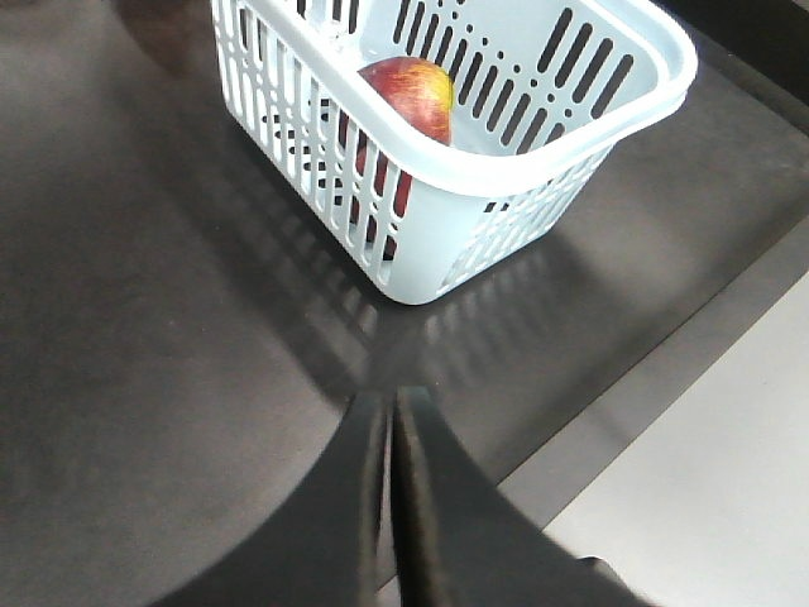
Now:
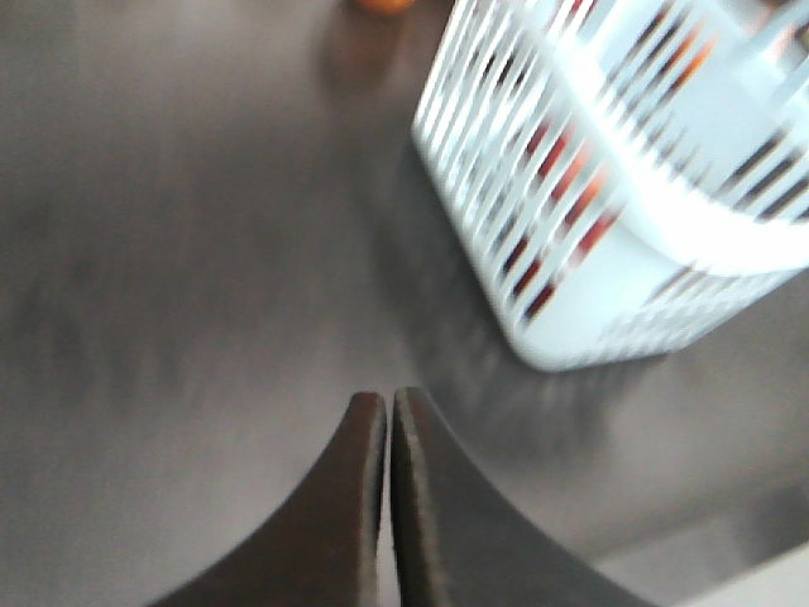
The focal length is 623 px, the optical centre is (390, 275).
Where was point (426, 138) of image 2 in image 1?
[242, 115]
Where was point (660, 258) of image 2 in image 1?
[465, 196]
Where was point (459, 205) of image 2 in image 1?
[294, 174]
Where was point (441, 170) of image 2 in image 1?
[265, 142]
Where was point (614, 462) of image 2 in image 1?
[505, 365]
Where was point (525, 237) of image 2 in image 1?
[354, 196]
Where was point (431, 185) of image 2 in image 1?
[264, 158]
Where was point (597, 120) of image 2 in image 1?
[359, 87]
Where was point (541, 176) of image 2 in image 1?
[345, 138]
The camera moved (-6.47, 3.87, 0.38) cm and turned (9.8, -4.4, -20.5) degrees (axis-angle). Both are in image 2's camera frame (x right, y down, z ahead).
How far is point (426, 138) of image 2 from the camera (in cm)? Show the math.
Same point in image 1: (242, 115)
Lens distortion: small
With the camera's turn undone = (242, 115) rotated by (-9.8, 4.4, 20.5) degrees = (339, 193)
Shift in x = 339 − 426 = -87 px
Pixels from centre = 339 − 390 = -51 px
Depth = (focal length × move right − pixels from centre × move ahead) ÷ shift = (623 × (-6.47) − (-51) × 0.38) ÷ (-87) = (-4030.81 − (-19.38)) ÷ (-87) = -4011.43 ÷ (-87) = 46.1 cm
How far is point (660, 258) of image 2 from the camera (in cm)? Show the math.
Same point in image 1: (465, 196)
Lens distortion: small
With the camera's turn undone = (465, 196) rotated by (-9.8, 4.4, 20.5) degrees = (517, 341)
Shift in x = 517 − 660 = -143 px
Pixels from centre = 517 − 390 = 127 px
Depth = (focal length × move right − pixels from centre × move ahead) ÷ shift = (623 × (-6.47) − 127 × 0.38) ÷ (-143) = (-4030.81 − 48.26) ÷ (-143) = -4079.07 ÷ (-143) = 28.5 cm
